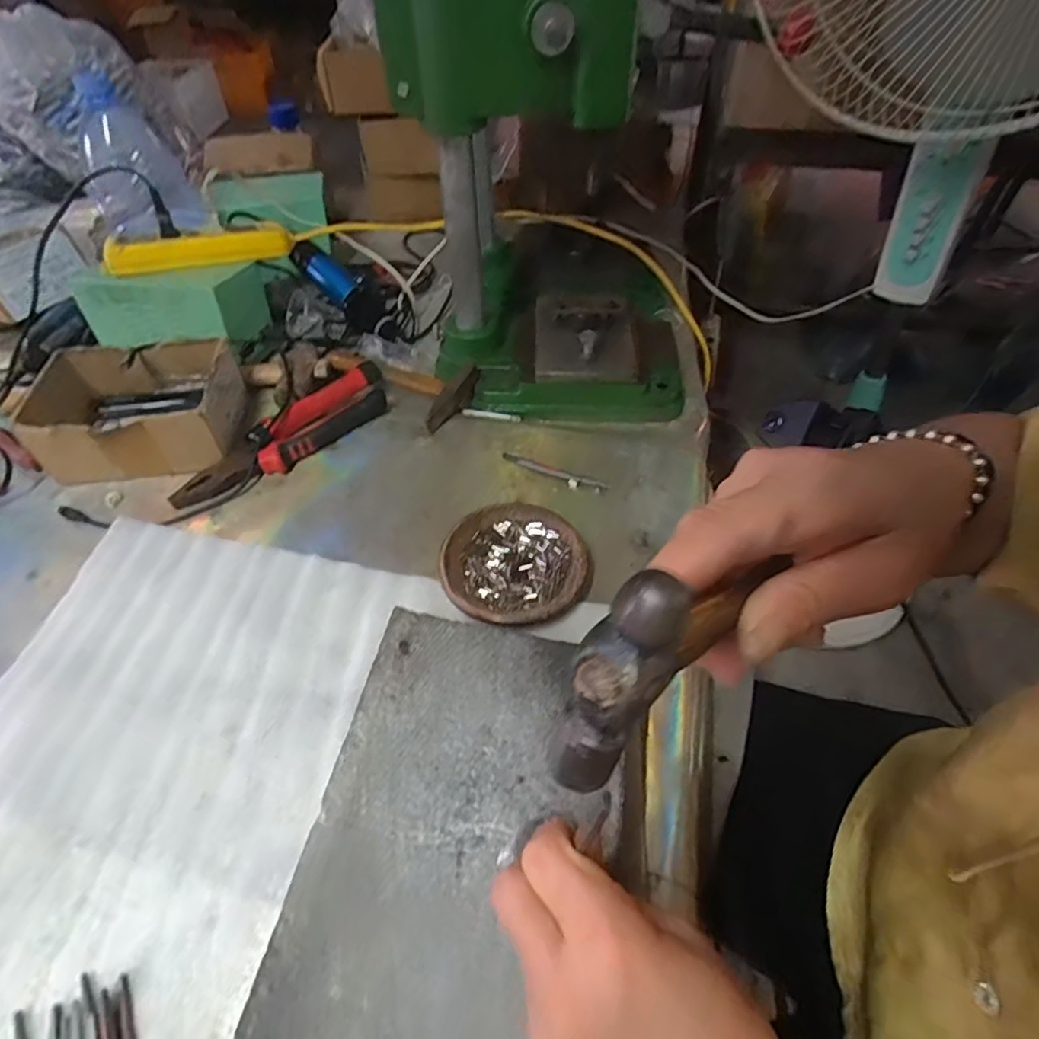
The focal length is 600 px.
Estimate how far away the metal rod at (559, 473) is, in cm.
54.1
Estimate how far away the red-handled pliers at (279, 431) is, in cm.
56.3
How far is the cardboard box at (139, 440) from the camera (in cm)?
56.8
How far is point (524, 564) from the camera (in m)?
0.455
